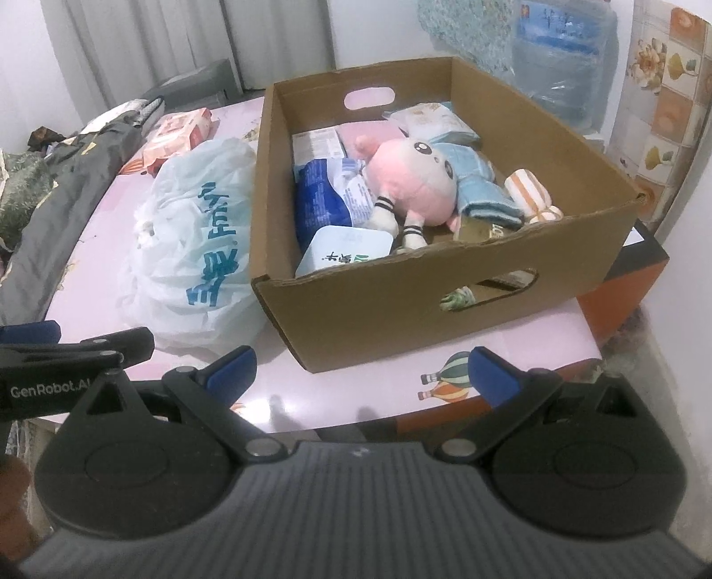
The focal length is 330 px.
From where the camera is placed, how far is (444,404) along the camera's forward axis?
0.746 ft

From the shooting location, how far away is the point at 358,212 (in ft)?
1.022

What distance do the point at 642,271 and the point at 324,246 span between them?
1.403ft

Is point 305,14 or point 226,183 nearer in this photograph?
point 226,183

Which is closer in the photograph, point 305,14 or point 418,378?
point 418,378

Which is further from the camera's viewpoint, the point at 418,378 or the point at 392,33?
the point at 392,33

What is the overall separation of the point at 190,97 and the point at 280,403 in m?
2.111

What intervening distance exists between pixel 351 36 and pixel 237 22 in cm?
89.1

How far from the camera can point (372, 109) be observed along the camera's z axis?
470mm

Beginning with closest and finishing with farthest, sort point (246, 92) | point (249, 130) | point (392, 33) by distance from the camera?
point (249, 130), point (392, 33), point (246, 92)

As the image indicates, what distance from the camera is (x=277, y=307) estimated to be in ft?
0.585

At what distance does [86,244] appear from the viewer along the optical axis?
39.3cm

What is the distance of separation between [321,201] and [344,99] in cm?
23.6

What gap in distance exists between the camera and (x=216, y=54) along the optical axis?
1.967 m

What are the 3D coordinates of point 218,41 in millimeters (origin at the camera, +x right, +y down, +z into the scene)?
(-1074, -1728, 1885)

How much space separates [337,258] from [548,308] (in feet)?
0.608

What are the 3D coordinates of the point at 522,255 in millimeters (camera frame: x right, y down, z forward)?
(99, -9, 186)

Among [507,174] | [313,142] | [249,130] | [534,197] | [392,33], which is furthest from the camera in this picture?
[392,33]

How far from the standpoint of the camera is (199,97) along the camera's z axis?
167.3cm

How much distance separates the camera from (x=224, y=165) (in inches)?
11.17

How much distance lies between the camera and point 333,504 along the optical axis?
0.042 meters

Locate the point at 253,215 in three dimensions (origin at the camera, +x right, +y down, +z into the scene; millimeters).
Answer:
(-68, -35, 202)

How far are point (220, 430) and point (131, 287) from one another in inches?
10.43
